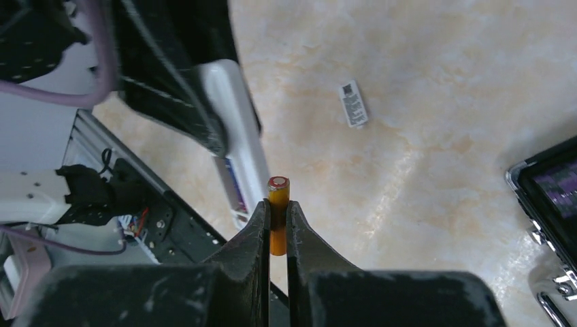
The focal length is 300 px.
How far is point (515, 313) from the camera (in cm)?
27.7
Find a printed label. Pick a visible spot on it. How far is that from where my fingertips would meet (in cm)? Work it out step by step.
Where the fingertips would meet: pixel (280, 206), depth ≈ 14.9 cm
Printed label: pixel (353, 103), depth ≈ 35.2 cm
Ahead = object depth − fingertip depth = 35.2 − 14.9 = 20.3 cm
Right of the fingertips ≈ 8.1 cm
Down from the fingertips ≈ -9.4 cm
Total distance = √(ahead² + right² + down²) = √(20.3² + 8.1² + (-9.4)²) = 23.8 cm
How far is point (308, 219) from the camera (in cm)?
38.8
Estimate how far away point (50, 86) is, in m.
0.628
